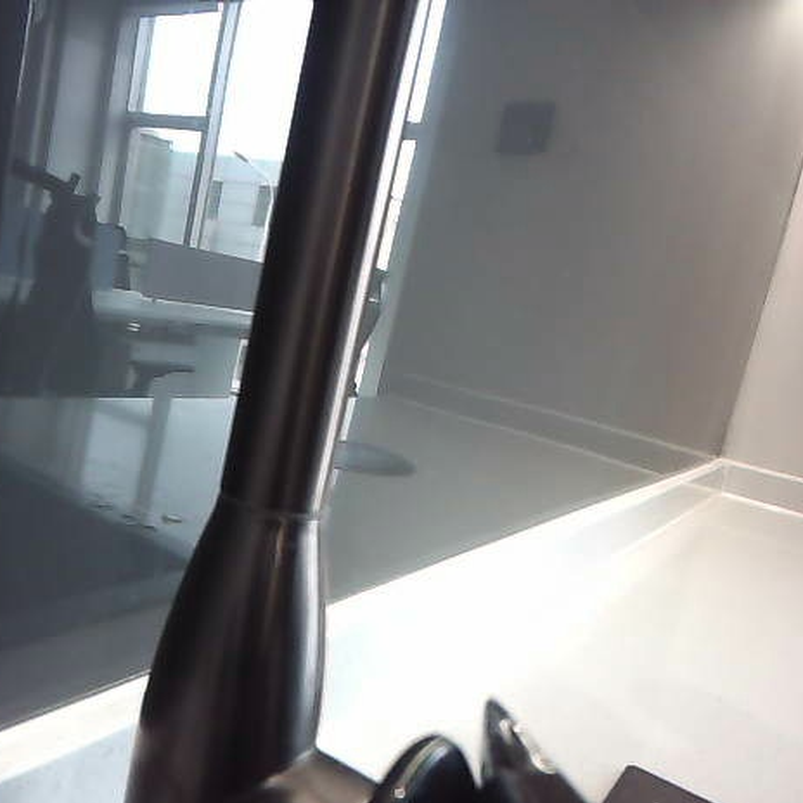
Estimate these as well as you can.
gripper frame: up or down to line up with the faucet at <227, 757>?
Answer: down
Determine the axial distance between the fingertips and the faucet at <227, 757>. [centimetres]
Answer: ~4.9 centimeters
